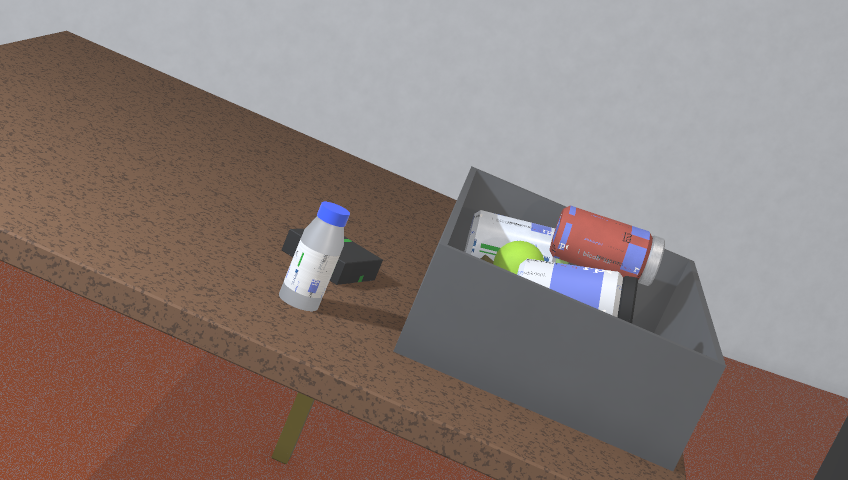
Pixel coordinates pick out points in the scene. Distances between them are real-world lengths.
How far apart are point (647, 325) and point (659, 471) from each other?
1.339 ft

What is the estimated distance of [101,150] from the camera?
1609mm

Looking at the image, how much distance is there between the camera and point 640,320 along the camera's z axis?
1.749 meters

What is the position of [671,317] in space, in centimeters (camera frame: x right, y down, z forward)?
(29.7, 9.3, 167.9)

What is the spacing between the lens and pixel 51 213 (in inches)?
53.54

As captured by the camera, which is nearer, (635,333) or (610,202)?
(635,333)

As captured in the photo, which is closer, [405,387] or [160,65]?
[405,387]

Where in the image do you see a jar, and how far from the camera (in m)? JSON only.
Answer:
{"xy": [606, 245], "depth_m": 1.589}

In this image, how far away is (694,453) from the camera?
434.3cm

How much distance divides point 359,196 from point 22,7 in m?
3.151

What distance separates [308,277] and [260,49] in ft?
11.678

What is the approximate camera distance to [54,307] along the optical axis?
348.1 cm

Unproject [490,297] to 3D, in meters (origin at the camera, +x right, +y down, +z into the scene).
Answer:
(0.064, 0.056, 1.354)

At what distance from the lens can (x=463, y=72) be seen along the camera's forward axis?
497.5cm

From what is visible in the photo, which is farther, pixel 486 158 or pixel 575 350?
pixel 486 158

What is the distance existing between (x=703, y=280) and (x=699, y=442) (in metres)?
1.083

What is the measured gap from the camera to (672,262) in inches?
67.97

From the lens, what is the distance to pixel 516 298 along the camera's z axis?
4.435 ft
